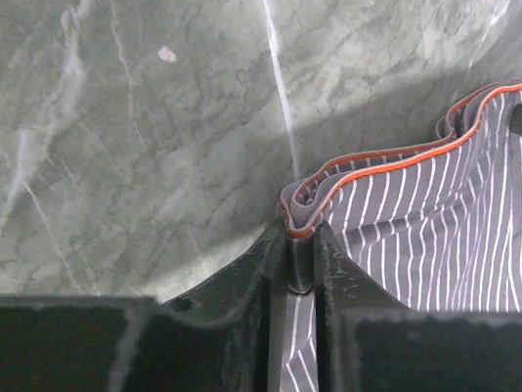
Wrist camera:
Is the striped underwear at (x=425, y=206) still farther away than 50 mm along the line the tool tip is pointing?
no

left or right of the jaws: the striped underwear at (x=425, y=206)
right

